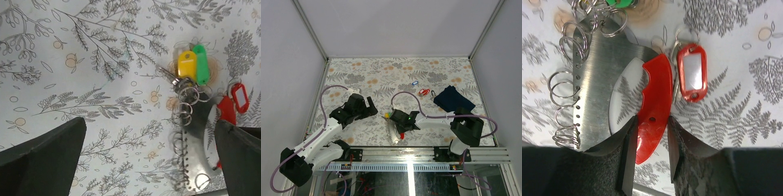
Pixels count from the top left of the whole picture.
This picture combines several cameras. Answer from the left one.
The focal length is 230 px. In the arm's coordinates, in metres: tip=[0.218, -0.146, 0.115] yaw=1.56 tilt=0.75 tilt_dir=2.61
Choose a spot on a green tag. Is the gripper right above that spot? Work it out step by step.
Green tag: pixel (201, 63)
Spot straight below the gripper: (106, 90)
Offset right in the picture: about 0.109 m
Offset up in the picture: about 0.024 m
Picture right, in the arm's axes = (cos(yaw), sin(yaw)) = (cos(1.56), sin(1.56)) = (0.011, 1.000)
Picture up, in the arm's axes = (-sin(yaw), cos(yaw)) = (-1.000, 0.011)
Move = offset right * picture right + offset up * picture up = 0.109 * (0.011, 1.000) + 0.024 * (-1.000, 0.011) = (-0.023, 0.109) m
Target = tip + move = (0.218, -0.146) + (-0.023, 0.109) = (0.195, -0.037) m
Distance to move = sqrt((-0.023)^2 + 0.109^2) = 0.111 m
Lined up (within 0.02 m)? 0.111 >= 0.02, so no
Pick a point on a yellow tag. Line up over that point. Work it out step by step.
Yellow tag: pixel (185, 63)
Spot straight below the gripper: (106, 90)
Offset right in the picture: about 0.089 m
Offset up in the picture: about 0.025 m
Picture right, in the arm's axes = (cos(yaw), sin(yaw)) = (cos(1.56), sin(1.56)) = (0.011, 1.000)
Picture up, in the arm's axes = (-sin(yaw), cos(yaw)) = (-1.000, 0.011)
Move = offset right * picture right + offset up * picture up = 0.089 * (0.011, 1.000) + 0.025 * (-1.000, 0.011) = (-0.024, 0.089) m
Target = tip + move = (0.218, -0.146) + (-0.024, 0.089) = (0.194, -0.057) m
Distance to move = sqrt((-0.024)^2 + 0.089^2) = 0.092 m
Lined up before moving (within 0.02 m)? 0.092 >= 0.02, so no
